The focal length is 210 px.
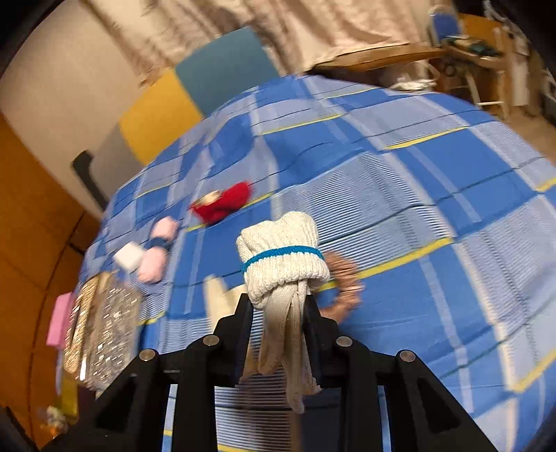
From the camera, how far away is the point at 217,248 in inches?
11.52

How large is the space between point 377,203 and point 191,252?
0.887 feet

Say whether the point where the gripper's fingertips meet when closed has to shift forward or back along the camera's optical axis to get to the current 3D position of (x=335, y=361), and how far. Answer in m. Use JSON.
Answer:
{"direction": "back", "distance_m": 0.059}

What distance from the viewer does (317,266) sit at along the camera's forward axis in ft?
0.367

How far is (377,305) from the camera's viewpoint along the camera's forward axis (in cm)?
15.5

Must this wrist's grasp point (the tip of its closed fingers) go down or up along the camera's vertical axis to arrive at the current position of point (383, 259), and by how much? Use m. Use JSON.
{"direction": "up", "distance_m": 0.022}

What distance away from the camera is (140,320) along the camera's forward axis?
26.3 centimetres

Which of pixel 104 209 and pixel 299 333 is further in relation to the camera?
pixel 104 209

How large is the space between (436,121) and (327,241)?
0.941ft

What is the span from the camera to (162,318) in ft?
0.840

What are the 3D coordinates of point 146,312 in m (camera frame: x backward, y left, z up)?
(-0.281, 0.207, -0.110)

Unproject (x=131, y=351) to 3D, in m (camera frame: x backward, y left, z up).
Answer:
(-0.221, 0.204, -0.153)

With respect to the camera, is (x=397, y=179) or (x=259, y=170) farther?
(x=259, y=170)

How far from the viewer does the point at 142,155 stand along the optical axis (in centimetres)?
82.2

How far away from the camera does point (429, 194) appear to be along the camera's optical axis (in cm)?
18.2

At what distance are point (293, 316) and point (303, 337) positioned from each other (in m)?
0.012

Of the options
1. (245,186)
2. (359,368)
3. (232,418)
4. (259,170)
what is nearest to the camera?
(359,368)

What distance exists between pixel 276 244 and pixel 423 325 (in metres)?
0.128

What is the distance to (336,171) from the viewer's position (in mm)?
259

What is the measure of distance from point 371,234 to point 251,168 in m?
0.261

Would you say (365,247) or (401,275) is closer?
(401,275)

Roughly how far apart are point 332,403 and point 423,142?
0.323 meters

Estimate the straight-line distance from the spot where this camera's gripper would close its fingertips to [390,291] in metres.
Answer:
0.097

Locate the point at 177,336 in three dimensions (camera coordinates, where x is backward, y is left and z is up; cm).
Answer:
(-23.4, 12.6, -11.9)

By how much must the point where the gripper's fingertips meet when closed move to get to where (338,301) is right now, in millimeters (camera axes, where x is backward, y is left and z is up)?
(-32, -48, -10)

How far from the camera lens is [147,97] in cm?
66.7

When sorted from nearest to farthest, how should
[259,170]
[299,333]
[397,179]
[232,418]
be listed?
[299,333] → [232,418] → [397,179] → [259,170]
